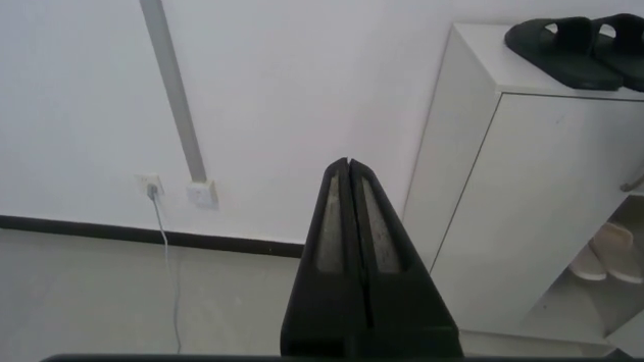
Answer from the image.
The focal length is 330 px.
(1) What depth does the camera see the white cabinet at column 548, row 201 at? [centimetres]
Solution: 45.5 cm
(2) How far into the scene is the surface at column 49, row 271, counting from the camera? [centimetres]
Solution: 88.1 cm
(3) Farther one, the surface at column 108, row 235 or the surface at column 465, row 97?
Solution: the surface at column 108, row 235
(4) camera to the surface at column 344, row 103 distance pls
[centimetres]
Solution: 64.8 cm
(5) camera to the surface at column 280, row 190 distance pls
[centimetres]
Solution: 78.9 cm
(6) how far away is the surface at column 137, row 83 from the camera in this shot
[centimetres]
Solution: 65.0 cm
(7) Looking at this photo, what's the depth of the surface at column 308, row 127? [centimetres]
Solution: 68.5 cm
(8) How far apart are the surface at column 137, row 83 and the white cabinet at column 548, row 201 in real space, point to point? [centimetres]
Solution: 73.3 cm
